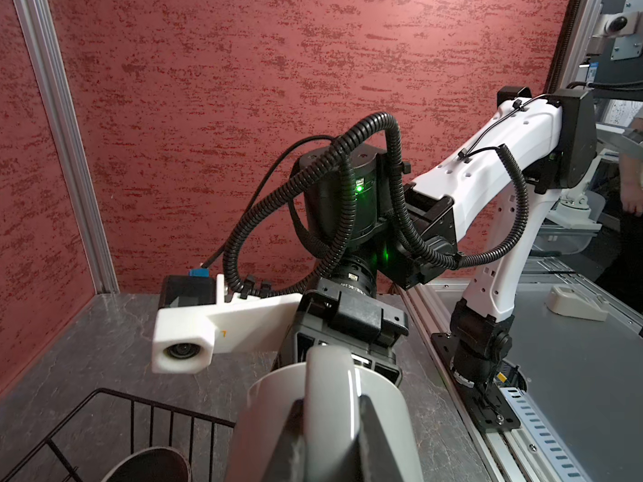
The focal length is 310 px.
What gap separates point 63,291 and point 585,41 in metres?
1.172

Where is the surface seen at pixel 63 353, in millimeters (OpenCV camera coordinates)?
(-461, 187, 561)

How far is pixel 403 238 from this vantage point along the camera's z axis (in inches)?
9.61

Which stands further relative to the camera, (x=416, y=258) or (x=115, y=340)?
(x=115, y=340)

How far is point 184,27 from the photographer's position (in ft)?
1.894

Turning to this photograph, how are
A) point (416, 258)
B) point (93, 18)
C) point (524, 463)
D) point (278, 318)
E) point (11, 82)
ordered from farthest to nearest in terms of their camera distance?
1. point (93, 18)
2. point (11, 82)
3. point (524, 463)
4. point (416, 258)
5. point (278, 318)

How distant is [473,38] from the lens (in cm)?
61.9

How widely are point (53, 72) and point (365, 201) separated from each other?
685mm

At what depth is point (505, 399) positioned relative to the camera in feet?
1.665

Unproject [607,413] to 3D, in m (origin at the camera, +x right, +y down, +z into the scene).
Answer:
(0.479, 0.269, 0.500)

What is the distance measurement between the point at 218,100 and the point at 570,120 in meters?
0.589

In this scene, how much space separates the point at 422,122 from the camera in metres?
0.679

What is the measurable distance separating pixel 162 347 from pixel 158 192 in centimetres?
61.9

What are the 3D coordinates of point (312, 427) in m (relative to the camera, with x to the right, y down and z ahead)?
(-0.002, 0.044, 0.077)

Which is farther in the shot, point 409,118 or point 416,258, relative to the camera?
point 409,118

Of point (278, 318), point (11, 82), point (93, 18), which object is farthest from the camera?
point (93, 18)

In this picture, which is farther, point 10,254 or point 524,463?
point 10,254

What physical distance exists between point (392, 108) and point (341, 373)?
0.669 meters

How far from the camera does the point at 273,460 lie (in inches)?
2.68

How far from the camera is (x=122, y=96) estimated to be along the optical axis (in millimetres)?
615

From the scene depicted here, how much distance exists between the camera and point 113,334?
1.987 feet

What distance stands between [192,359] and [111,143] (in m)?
0.642

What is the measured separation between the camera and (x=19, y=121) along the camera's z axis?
53.2 cm
